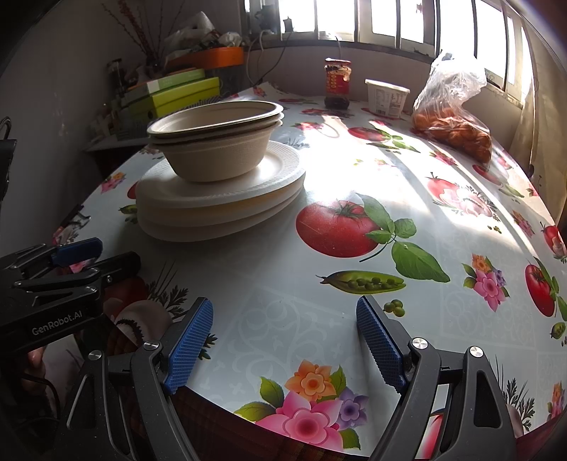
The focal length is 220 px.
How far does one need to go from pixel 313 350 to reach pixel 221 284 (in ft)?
0.236

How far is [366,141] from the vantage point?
30.0cm

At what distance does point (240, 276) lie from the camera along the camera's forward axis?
14.1cm

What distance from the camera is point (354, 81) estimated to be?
56.1 cm

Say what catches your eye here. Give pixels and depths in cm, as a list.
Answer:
- table (407, 170): 23.7 cm

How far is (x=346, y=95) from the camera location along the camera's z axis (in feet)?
1.465

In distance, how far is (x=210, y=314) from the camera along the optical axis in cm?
11.5

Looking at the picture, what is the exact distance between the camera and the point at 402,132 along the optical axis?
1.153ft

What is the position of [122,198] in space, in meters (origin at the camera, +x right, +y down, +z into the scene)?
(-0.214, -0.057, 0.230)

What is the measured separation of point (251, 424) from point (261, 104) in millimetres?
274

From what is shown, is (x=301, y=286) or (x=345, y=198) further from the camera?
(x=345, y=198)

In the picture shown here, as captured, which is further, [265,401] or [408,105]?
[408,105]

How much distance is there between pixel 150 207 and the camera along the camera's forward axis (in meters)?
0.150

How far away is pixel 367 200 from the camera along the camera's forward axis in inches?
7.57

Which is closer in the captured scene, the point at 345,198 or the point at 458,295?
the point at 458,295

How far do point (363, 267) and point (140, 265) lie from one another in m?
0.169

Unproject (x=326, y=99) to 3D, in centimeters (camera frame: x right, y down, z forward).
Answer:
(11.3, -36.9, 47.3)

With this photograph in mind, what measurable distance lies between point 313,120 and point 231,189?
305mm
